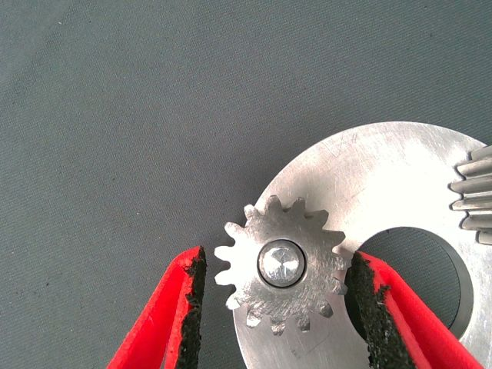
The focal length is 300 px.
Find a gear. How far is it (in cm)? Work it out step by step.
Pixel: (272, 287)
Edges: (274, 334), (287, 209)
Span in pixels = √((287 - 274)² + (334 - 209)²) = 126 px
Physical span ≈ 3.6 cm
Depth = focal length × physical span / span in pixels = 300 × 3.6 / 126 = 8.6 cm
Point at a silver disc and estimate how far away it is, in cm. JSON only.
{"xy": [380, 177], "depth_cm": 11.4}
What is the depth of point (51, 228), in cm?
12.2
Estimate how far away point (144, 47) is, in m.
0.131
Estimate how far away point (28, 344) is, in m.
0.116
